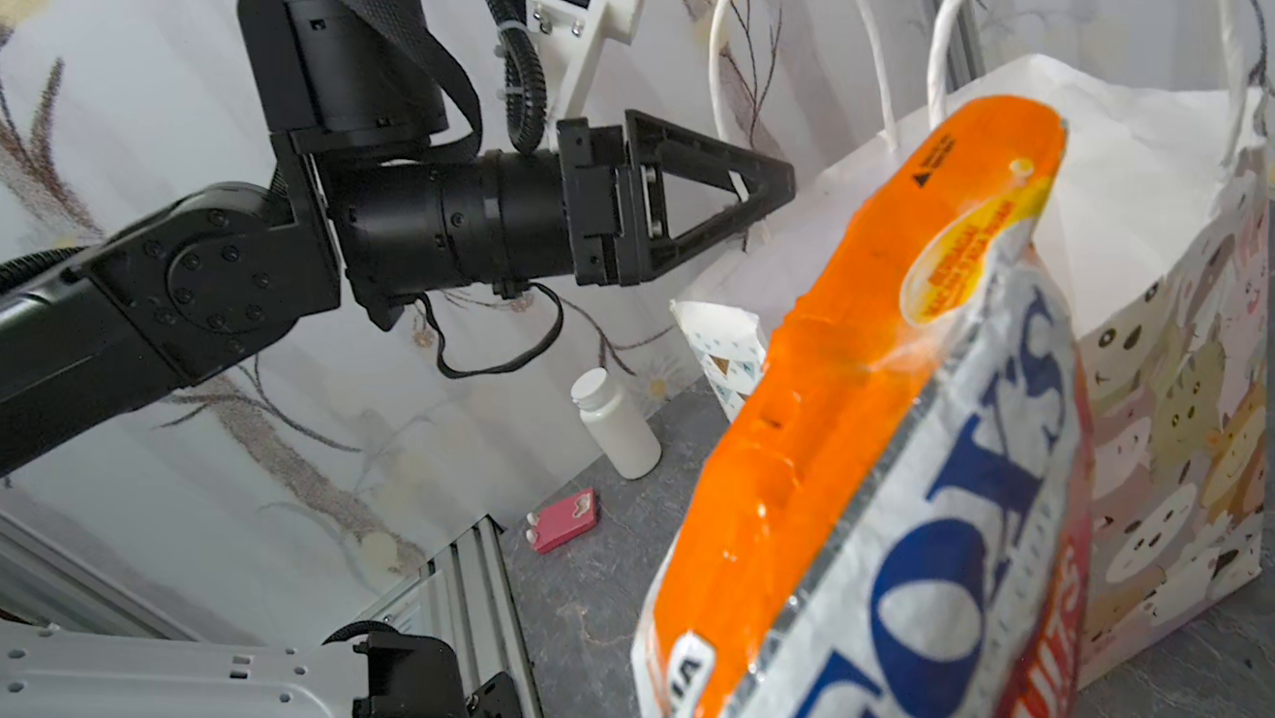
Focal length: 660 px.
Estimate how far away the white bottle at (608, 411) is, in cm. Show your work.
Physical size ~ 11.4 cm
Edge pixels: (583, 375), (649, 470)
Apparent size = sqrt((649 - 583)**2 + (470 - 375)**2) = 116 px
Distance = focal length * physical size / apparent size = 660 * 11.4 / 116 = 64.9 cm
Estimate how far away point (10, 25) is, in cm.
46.1
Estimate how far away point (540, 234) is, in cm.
30.2
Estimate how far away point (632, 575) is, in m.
0.579
